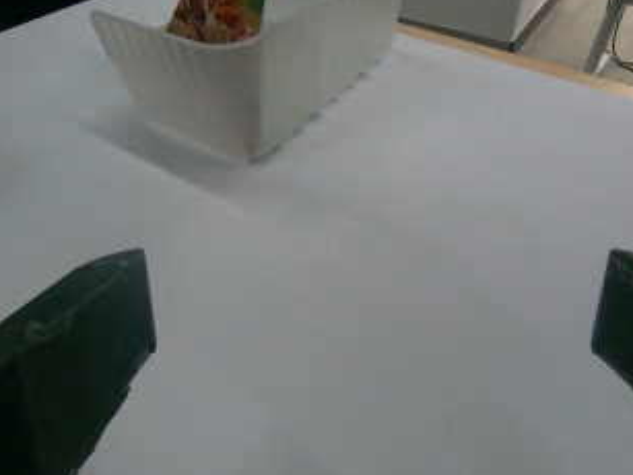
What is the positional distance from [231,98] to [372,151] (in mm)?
108

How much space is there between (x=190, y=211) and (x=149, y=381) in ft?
0.38

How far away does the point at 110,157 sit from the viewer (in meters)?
0.34

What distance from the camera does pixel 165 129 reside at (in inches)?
14.02

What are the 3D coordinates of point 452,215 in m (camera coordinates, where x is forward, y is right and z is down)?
(0.278, 0.085, -0.014)

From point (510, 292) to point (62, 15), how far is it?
0.56 m

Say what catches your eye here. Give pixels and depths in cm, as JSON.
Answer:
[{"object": "white ribbed bin", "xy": [258, 77], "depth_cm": 26.9}]

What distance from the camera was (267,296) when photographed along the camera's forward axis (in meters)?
0.25

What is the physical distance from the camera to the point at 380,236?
0.27 m

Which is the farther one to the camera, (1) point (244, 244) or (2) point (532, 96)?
(2) point (532, 96)

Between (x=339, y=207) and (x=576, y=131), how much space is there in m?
0.19

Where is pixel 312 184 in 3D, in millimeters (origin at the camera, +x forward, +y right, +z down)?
(305, -2, -36)

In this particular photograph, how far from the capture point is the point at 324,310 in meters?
0.24

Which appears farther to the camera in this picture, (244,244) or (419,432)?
(244,244)

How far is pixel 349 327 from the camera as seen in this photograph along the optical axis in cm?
23.0

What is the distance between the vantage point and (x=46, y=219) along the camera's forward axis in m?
0.30

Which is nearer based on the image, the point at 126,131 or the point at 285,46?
the point at 285,46

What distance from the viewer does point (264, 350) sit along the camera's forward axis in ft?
0.74
